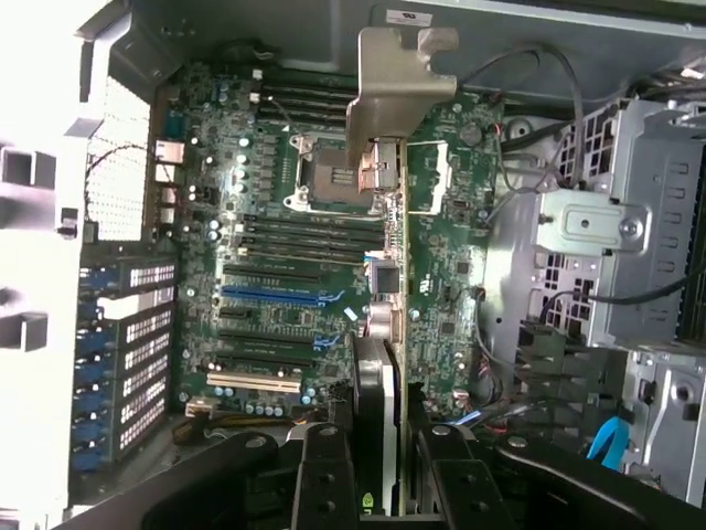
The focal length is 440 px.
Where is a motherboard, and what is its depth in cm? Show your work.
Pixel: (280, 234)
Edge pixels: (168, 237), (484, 260)
Size in the image = √((484 − 168)² + (260 − 237)²) = 317 px
True size ≈ 29.3 cm
Depth = focal length × true size / size in the image = 440 × 29.3 / 317 = 40.7 cm
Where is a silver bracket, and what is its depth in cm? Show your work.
Pixel: (577, 223)
Edge pixels: (588, 255), (595, 193)
Size in the image = √((595 − 588)² + (255 − 193)²) = 62 px
True size ≈ 4.8 cm
Depth = focal length × true size / size in the image = 440 × 4.8 / 62 = 34.1 cm
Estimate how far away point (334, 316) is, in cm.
40.7
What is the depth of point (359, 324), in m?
0.41
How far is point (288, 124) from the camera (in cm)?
39.6
